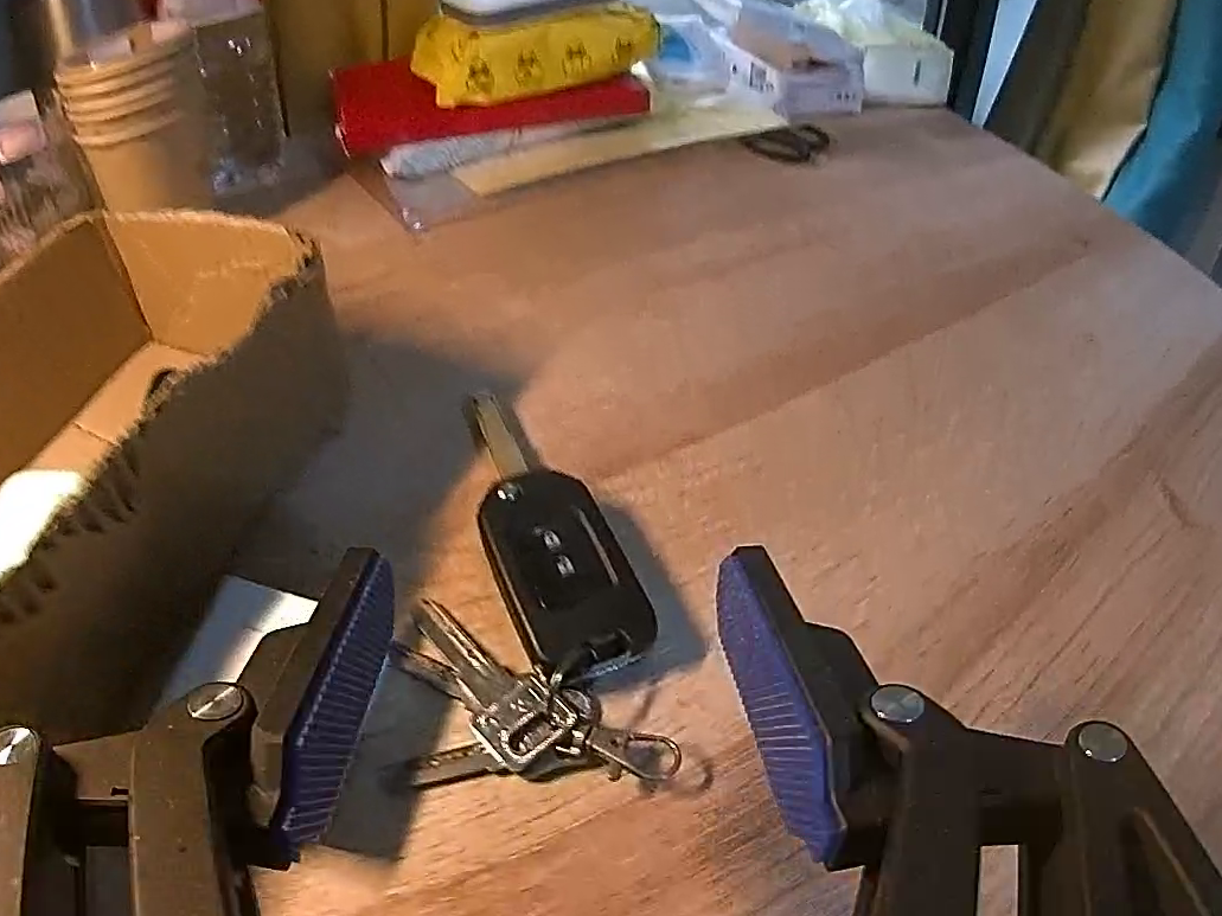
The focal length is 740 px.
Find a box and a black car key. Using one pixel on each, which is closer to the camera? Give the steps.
Box: pixel (42, 371), depth ≈ 23.6 cm
Black car key: pixel (575, 596), depth ≈ 18.5 cm
Depths: 18.5 < 23.6
Closer to the camera: black car key
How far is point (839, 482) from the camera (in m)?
0.233
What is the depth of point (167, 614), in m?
0.180
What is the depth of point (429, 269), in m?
0.327
